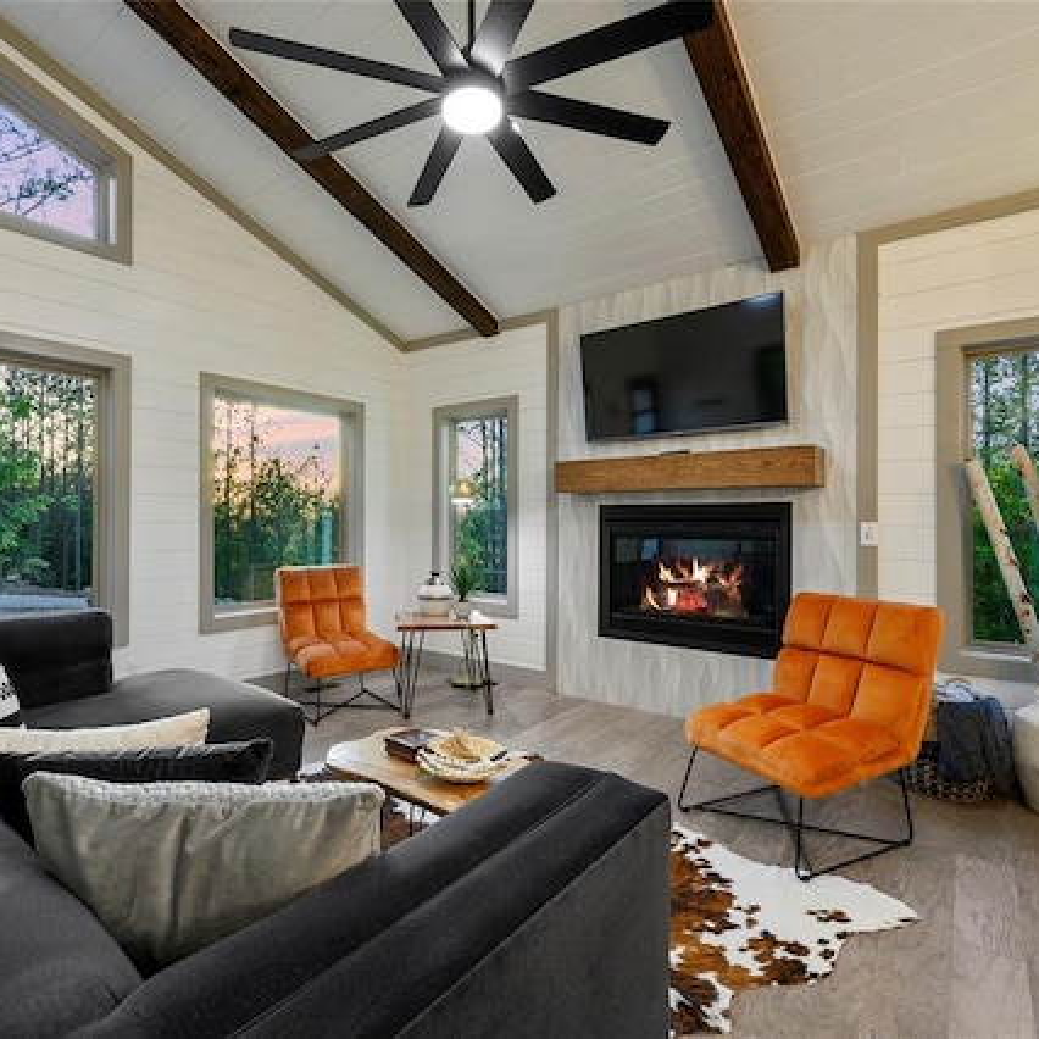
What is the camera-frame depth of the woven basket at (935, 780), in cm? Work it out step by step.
Opposite edges: (918, 755), (984, 801)
Real span parallel to the image plane ≈ 36.1 cm
Apparent span = √((984 − 918)² + (801 − 755)²) = 80 px
Focal length ≈ 670 px
Distance from the camera = focal length × real span ÷ apparent span = 670 × 36.1 ÷ 80 = 302.3 cm
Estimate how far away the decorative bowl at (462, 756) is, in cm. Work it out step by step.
Opposite edges: (423, 745), (500, 771)
Real span parallel to the image plane ≈ 25.5 cm
Apparent span = √((500 − 423)² + (771 − 745)²) = 81 px
Distance from the camera = focal length × real span ÷ apparent span = 670 × 25.5 ÷ 81 = 210.9 cm
